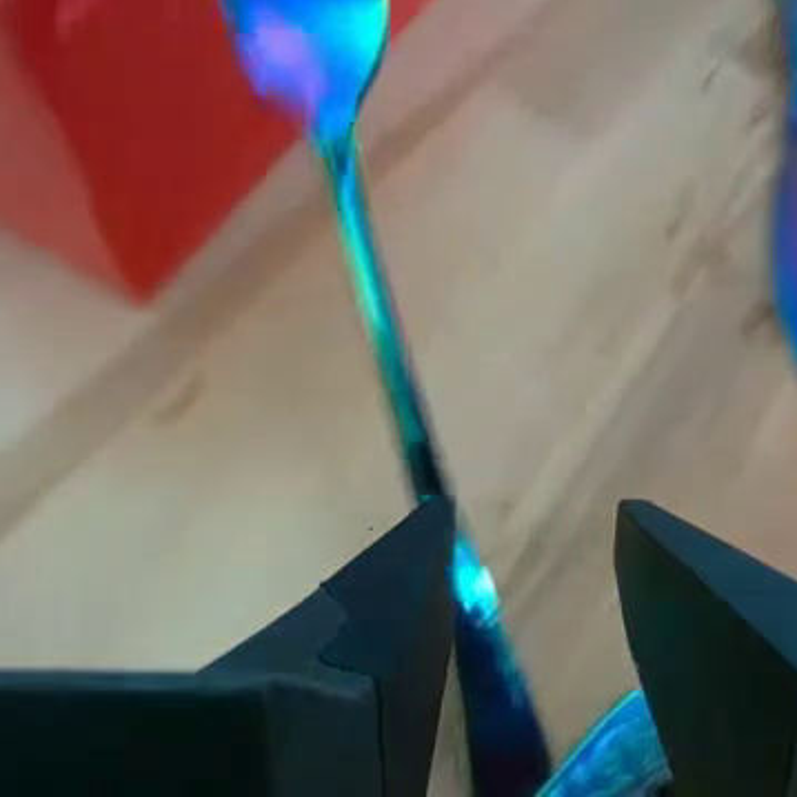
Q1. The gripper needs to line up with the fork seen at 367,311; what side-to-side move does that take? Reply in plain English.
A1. Something like 33 mm left.

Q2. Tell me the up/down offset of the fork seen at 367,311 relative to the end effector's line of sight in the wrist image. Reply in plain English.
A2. Approximately 12 mm up.

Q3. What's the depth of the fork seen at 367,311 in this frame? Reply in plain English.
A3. 195 mm, roughly.

